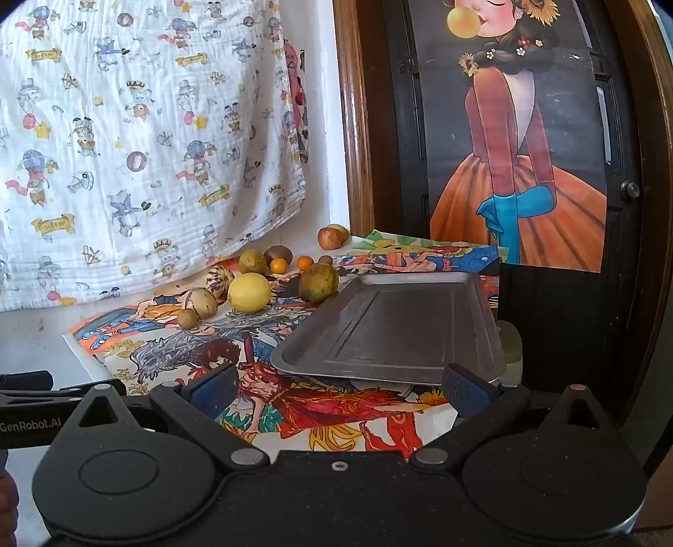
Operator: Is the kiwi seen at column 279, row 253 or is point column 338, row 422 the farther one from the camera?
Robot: kiwi seen at column 279, row 253
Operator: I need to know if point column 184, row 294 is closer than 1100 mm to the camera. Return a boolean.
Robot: true
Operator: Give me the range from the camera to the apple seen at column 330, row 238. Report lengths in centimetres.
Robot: 77.4
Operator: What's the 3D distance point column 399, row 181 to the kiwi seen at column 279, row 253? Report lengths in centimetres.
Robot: 56.1
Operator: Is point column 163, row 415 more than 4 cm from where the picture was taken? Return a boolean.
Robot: true
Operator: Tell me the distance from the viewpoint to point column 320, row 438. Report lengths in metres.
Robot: 0.185
